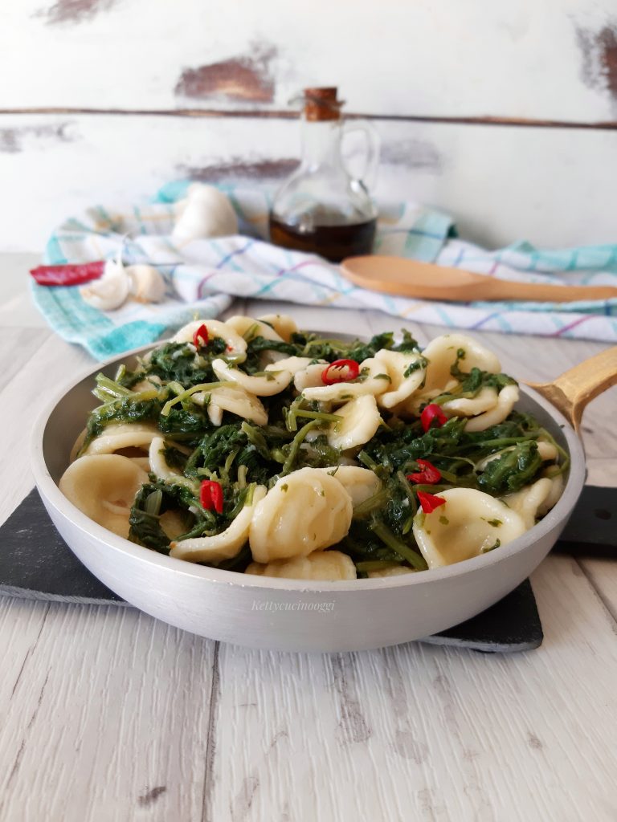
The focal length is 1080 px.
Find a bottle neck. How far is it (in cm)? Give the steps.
Position in the image: (320, 143)
Opposite edges: (320, 122), (320, 165)
Size in pixels = 165 - 122 = 43 px
Actual size: about 2.8 cm
Distance from the camera = focal length * actual size / size in pixels = 1080 * 2.8 / 43 = 70.3 cm
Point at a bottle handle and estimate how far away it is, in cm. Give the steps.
Position in the image: (370, 151)
Opposite edges: (361, 120), (372, 189)
Size in pixels = sqrt((372 - 361)^2 + (189 - 120)^2) = 70 px
Actual size: about 4.6 cm
Distance from the camera = focal length * actual size / size in pixels = 1080 * 4.6 / 70 = 71.0 cm
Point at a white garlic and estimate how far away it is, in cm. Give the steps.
Position in the image: (204, 214)
Opposite edges: (172, 232), (230, 202)
Size in pixels = sqrt((230 - 172)^2 + (232 - 202)^2) = 65 px
Actual size: about 4.3 cm
Distance from the camera = focal length * actual size / size in pixels = 1080 * 4.3 / 65 = 71.4 cm
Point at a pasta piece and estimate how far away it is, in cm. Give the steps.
Position in the image: (308, 567)
Opposite edges: (246, 570), (354, 566)
Size in pixels = sqrt((354 - 246)^2 + (570 - 566)^2) = 108 px
Actual size: about 4.1 cm
Distance from the camera = focal length * actual size / size in pixels = 1080 * 4.1 / 108 = 41.0 cm
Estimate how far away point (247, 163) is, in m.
0.768
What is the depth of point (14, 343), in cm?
62.6
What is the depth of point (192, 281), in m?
0.664
